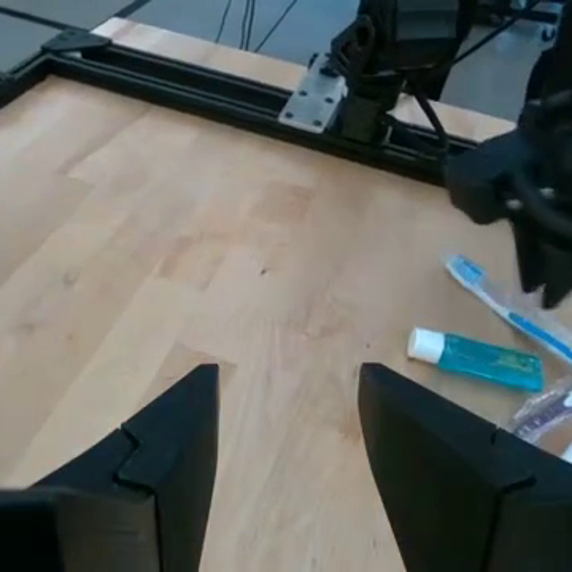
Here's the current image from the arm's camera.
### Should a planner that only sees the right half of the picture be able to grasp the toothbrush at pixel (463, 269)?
Yes

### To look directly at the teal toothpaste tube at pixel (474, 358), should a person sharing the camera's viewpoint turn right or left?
Right

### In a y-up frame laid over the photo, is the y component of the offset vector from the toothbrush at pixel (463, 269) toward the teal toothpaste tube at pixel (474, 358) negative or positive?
Negative

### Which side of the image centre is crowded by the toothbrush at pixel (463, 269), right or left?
Right

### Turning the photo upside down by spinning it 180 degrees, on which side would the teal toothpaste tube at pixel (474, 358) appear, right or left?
Left

